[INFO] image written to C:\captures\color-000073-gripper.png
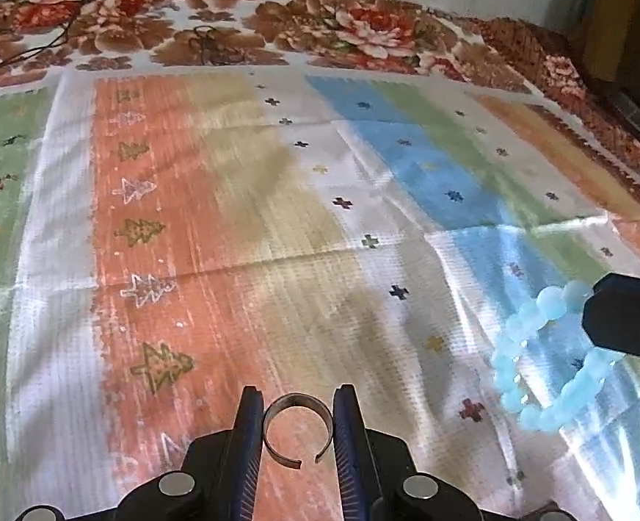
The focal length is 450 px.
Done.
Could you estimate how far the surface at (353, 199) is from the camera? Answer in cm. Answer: 45.0 cm
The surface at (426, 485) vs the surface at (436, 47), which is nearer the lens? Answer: The surface at (426, 485)
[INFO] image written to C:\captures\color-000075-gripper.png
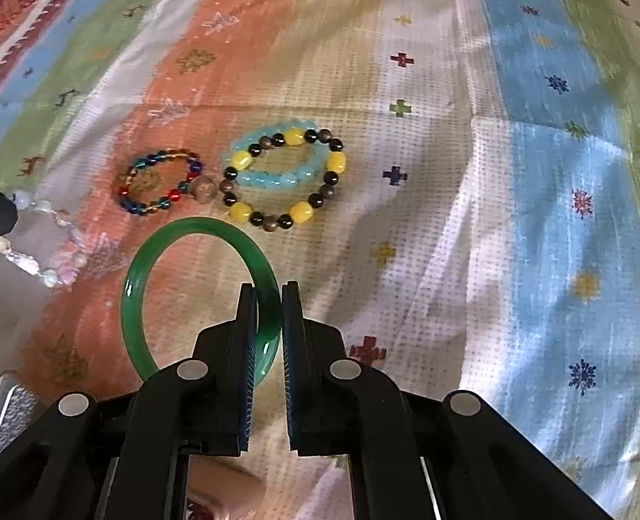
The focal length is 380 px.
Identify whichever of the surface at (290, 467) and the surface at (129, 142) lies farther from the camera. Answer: The surface at (129, 142)
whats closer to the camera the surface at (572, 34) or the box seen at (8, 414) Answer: The box seen at (8, 414)
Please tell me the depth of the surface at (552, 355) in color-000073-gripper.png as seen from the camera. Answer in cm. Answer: 35.0 cm
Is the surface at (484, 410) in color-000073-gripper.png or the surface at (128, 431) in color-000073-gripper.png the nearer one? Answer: The surface at (128, 431) in color-000073-gripper.png
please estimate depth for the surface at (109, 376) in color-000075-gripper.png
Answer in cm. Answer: 21.4 cm
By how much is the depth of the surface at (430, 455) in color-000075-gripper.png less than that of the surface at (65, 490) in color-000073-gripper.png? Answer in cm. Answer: 12.2 cm
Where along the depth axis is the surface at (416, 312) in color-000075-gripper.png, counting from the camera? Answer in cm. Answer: 21.4 cm
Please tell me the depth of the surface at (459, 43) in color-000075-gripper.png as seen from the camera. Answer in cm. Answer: 28.7 cm
